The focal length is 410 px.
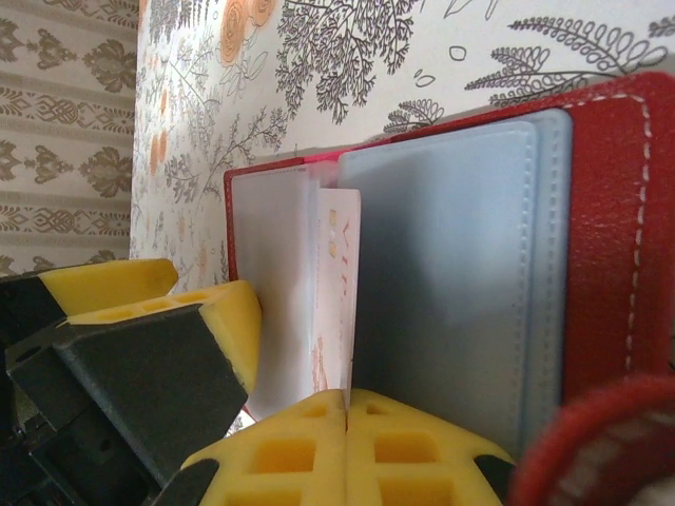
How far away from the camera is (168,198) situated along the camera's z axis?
0.333 m

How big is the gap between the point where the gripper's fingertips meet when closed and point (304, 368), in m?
0.050

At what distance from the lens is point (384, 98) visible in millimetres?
111

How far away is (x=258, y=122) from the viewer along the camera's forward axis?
0.182 metres

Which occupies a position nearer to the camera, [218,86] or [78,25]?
[218,86]

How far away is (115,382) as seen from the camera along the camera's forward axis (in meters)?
0.110

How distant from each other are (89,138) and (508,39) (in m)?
0.603

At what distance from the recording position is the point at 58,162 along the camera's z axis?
52.9 cm

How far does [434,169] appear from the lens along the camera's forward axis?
0.301 feet

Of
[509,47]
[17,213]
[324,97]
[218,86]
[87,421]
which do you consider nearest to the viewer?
[509,47]

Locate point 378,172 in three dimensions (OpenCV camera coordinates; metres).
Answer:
(0.010, -0.021, 0.107)

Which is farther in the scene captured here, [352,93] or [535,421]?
[352,93]

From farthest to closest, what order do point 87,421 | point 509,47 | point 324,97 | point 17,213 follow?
point 17,213 → point 324,97 → point 87,421 → point 509,47

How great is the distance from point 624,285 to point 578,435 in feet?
0.086

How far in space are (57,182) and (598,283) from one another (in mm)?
627

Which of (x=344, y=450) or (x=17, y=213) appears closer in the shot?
(x=344, y=450)

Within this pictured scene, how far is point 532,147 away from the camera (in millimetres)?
73

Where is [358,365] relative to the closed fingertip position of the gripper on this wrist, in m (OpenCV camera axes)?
(0.004, -0.004, 0.022)

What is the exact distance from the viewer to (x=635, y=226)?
0.061m

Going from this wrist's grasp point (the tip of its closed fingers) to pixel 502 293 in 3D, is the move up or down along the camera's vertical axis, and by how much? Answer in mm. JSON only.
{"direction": "up", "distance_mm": 28}

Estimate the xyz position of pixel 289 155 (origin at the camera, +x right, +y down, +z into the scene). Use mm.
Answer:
(-19, -37, 157)

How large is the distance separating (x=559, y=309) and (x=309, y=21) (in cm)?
12.9

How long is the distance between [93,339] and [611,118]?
12.3 cm

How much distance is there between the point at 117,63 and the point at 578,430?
25.84 inches

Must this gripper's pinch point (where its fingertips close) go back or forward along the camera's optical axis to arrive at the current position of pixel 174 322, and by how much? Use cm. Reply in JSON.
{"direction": "forward", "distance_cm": 2.7}

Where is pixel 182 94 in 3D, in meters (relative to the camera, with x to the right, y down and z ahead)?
(-0.116, -0.117, 0.301)

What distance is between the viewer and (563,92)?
0.070 m
